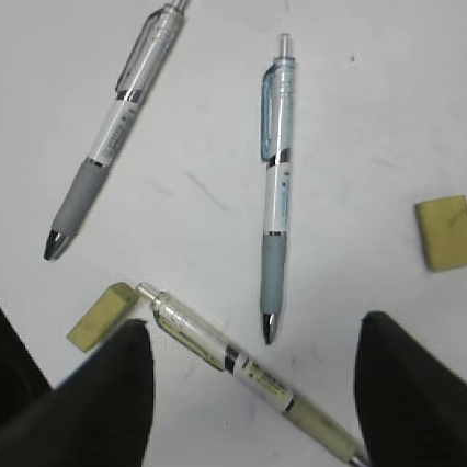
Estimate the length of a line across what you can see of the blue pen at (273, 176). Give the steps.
Physical size ≈ 14.9 cm
Endpoints: (268, 343), (279, 35)
Apparent size = sqrt((279 - 268)^2 + (343 - 35)^2) = 308 px
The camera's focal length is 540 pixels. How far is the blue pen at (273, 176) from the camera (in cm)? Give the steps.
Distance from the camera = focal length * physical size / apparent size = 540 * 14.9 / 308 = 26.1 cm
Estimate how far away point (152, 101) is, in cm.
26.4
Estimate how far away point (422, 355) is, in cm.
9.8
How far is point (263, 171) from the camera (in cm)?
26.3
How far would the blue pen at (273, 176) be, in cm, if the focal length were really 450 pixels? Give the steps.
Distance from the camera = focal length * physical size / apparent size = 450 * 14.9 / 308 = 21.8 cm
